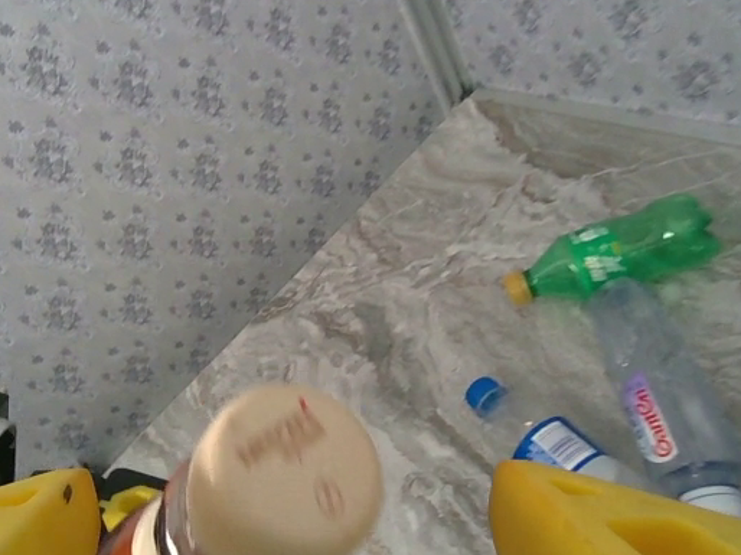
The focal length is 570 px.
> To crop the green bottle near x=617, y=252 out of the photo while keeping the loose blue cap near x=485, y=394, which edge should you trim from: top or bottom?
top
> Counting items across the picture from one side, which side, left or right, should you count from for the loose blue cap near x=485, y=394 to be counted after the green bottle near x=617, y=252?
right
> If you slide a card upward over the picture from the bottom, which of the green bottle near x=617, y=252 or the loose blue cap near x=485, y=394 disappears sooner?
the loose blue cap
> Want the loose blue cap near x=485, y=394 closer to the image centre? Push it from which side, right or left?
right
